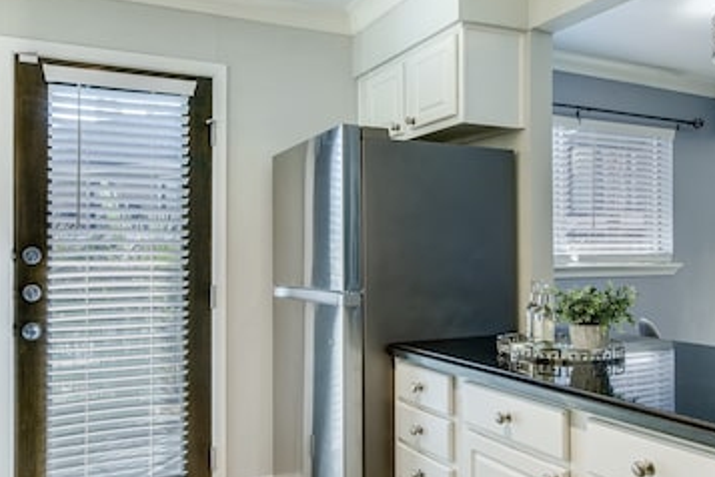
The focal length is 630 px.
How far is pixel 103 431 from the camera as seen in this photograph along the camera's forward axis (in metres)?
2.58

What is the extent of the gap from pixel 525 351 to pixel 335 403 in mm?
730

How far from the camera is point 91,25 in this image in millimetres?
2638

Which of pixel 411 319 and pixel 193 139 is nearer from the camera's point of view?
pixel 411 319

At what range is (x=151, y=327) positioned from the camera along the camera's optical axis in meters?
2.69

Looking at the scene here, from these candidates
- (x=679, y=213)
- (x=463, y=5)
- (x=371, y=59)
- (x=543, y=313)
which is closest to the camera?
(x=543, y=313)

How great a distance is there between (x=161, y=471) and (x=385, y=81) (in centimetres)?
206

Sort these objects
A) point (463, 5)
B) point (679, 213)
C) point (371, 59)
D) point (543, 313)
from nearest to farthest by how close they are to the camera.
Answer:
point (543, 313)
point (463, 5)
point (371, 59)
point (679, 213)

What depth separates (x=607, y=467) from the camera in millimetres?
1493

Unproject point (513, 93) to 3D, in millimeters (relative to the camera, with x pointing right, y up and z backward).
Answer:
(635, 596, -2663)

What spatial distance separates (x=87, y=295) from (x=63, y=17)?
46.5 inches

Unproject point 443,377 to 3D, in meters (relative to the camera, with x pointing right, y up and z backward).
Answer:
(0.27, -0.45, -2.05)

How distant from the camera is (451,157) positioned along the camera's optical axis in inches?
96.8

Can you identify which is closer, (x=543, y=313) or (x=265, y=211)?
(x=543, y=313)

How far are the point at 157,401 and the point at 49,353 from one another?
50 cm

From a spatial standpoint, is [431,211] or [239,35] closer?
[431,211]

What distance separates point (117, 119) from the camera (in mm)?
2647

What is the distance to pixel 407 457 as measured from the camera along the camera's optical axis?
2227mm

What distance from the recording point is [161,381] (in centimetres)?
271

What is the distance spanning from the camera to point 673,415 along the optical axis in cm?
132

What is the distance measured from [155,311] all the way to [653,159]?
3.32 meters

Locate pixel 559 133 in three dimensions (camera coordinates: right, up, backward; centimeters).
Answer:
(120, 63, -390)

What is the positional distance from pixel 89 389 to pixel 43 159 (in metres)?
0.98
